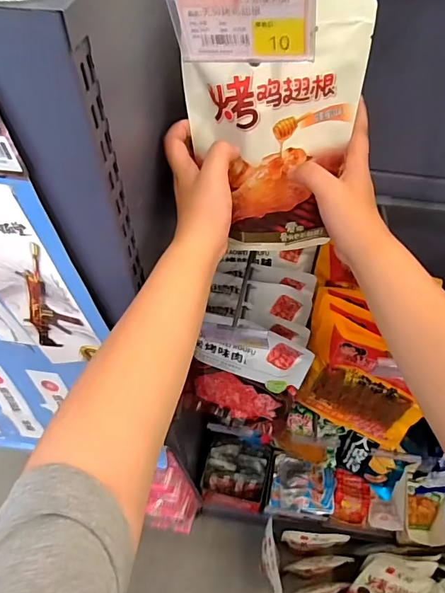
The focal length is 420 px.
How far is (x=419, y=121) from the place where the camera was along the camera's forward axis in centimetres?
55.8

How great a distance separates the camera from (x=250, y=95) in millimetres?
388

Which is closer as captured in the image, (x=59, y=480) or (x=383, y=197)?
(x=59, y=480)

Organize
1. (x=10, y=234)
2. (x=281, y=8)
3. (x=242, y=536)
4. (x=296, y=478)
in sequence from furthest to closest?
(x=242, y=536)
(x=296, y=478)
(x=10, y=234)
(x=281, y=8)

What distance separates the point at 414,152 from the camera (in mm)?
597

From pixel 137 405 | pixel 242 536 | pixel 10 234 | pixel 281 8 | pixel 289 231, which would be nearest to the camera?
pixel 281 8

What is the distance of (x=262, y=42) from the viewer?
0.244 metres

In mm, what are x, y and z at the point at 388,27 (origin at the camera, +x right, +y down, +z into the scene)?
(194, -314, 493)

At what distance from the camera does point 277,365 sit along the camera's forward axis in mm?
568

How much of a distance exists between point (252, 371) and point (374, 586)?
812 mm

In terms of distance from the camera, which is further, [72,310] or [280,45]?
[72,310]

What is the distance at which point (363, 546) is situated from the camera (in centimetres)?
110.2

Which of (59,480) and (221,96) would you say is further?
(221,96)

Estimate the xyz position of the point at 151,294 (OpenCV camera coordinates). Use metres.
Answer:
(-0.057, -0.002, 0.340)

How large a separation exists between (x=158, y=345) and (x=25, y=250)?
0.495 feet

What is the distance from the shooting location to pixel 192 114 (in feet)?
1.383

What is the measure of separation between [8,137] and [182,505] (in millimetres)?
858

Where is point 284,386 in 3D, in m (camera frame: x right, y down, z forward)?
(0.090, 0.129, 0.602)

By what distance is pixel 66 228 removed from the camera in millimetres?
344

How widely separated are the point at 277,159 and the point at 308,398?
0.425 m

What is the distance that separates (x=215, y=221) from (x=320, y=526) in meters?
0.960

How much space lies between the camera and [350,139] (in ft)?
1.345

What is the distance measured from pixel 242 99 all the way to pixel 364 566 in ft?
3.642
